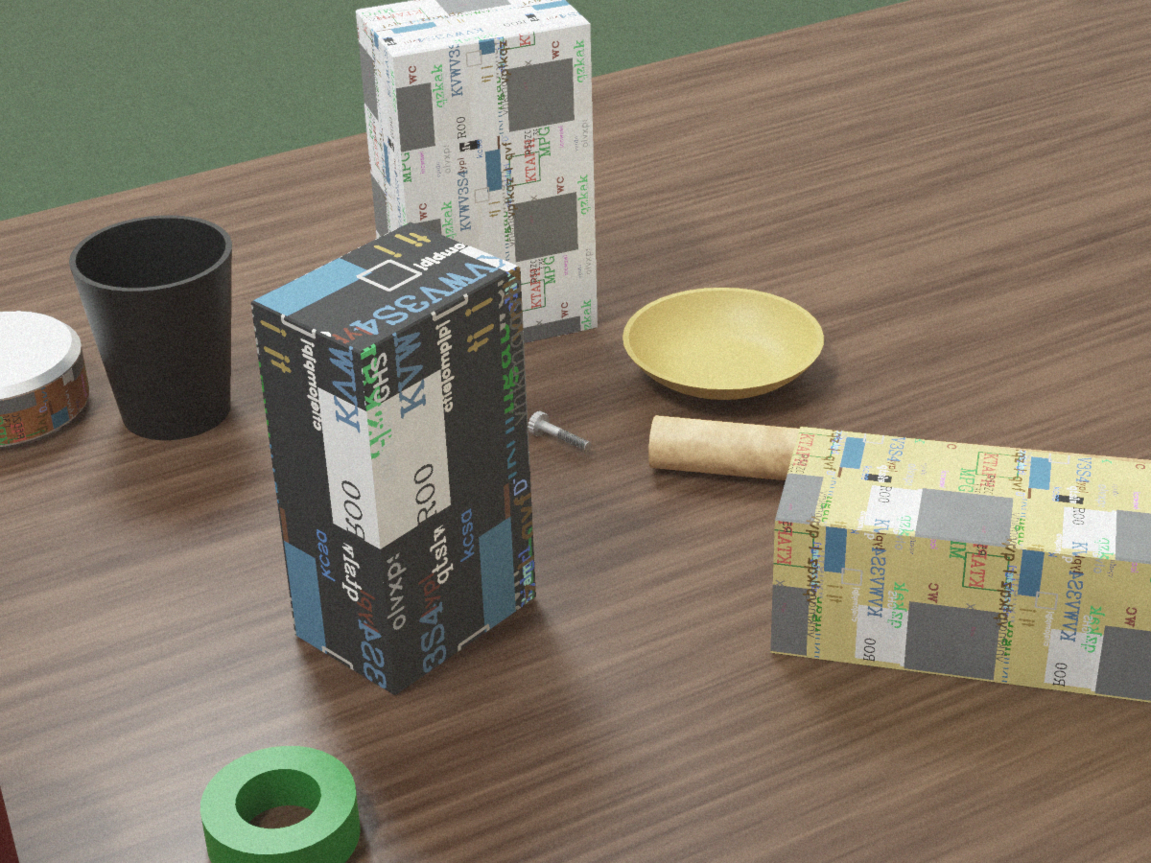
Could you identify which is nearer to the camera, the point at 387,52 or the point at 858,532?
the point at 858,532

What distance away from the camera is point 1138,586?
0.77 m

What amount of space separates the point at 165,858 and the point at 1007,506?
1.168 feet

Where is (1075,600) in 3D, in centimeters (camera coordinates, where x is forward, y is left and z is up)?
(78.5, -19.7, -6.7)

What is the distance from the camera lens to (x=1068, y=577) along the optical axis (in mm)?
780

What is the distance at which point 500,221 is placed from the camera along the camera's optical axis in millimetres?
1011

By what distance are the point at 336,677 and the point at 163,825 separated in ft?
0.34

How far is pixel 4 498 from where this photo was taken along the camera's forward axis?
94.8cm

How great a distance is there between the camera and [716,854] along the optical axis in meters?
0.74

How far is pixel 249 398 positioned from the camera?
3.337 ft

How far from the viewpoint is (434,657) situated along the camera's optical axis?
2.725 ft

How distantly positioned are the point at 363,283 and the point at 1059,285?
1.551ft

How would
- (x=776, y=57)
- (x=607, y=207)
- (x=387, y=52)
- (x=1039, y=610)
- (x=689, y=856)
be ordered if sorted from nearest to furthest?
1. (x=689, y=856)
2. (x=1039, y=610)
3. (x=387, y=52)
4. (x=607, y=207)
5. (x=776, y=57)

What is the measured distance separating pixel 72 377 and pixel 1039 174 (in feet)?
1.93

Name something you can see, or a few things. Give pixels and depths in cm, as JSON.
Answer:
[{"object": "box", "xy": [489, 140], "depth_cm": 98.5}, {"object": "bowl", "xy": [723, 341], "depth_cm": 104.4}]

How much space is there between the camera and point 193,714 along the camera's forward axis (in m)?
0.81

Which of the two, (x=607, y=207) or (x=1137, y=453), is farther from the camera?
(x=607, y=207)

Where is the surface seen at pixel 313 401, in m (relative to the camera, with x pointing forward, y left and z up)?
(0.765, 0.101, 0.012)
